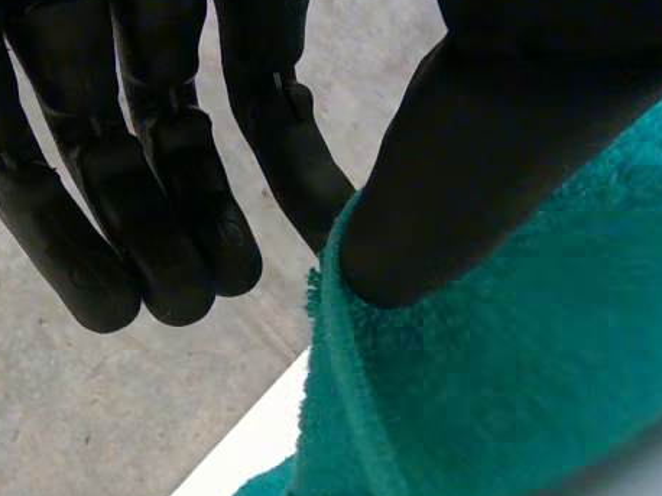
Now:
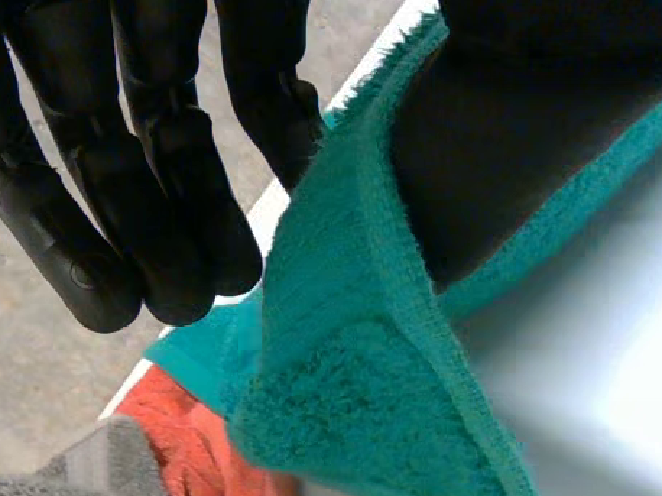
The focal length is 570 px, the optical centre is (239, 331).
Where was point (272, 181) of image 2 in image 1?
[266, 394]
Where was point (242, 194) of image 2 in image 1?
[234, 404]
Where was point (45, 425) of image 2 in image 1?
out of view
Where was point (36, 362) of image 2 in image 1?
out of view
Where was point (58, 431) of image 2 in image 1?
out of view
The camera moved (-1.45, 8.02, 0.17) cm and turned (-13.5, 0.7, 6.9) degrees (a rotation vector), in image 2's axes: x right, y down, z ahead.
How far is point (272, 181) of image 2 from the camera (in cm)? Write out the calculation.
Same point in image 1: (266, 394)
Lens distortion: small
With the camera's turn undone = (266, 394) rotated by (13.5, -0.7, -6.9) degrees = (258, 256)
Parallax in y = 256 - 181 = 75 px
Pixels from centre = 256 - 331 = -75 px
Depth = (focal length * move down - pixels from centre * move ahead) / parallax = (570 * 8.02 - (-75) * 0.17) / 75 = (4571.4 - (-12.75)) / 75 = 4584.15 / 75 = 61.1 cm
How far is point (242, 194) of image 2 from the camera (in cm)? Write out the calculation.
Same point in image 1: (234, 404)
Lens distortion: small
With the camera's turn undone = (234, 404) rotated by (13.5, -0.7, -6.9) degrees = (228, 270)
Parallax in y = 270 - 194 = 76 px
Pixels from centre = 270 - 331 = -61 px
Depth = (focal length * move down - pixels from centre * move ahead) / parallax = (570 * 8.02 - (-61) * 0.17) / 76 = (4571.4 - (-10.37)) / 76 = 4581.77 / 76 = 60.3 cm
